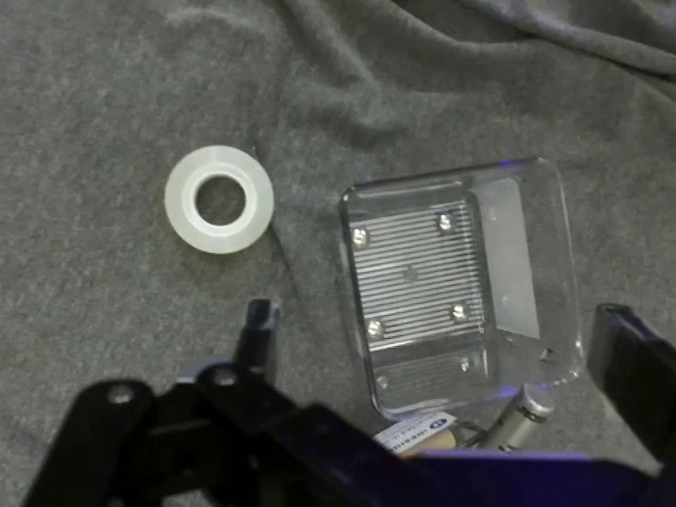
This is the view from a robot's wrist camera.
Input: depth from camera for the spot at pixel x=201, y=221
(in m)
Output: About 0.292 metres
Input: distance from camera to the spot at pixel x=291, y=364? (in m)
Output: About 0.317 metres
Input: Determine whether the spot at pixel x=439, y=23 is located at a distance greater than 0.6 metres from the camera. Answer yes or no.
Output: No
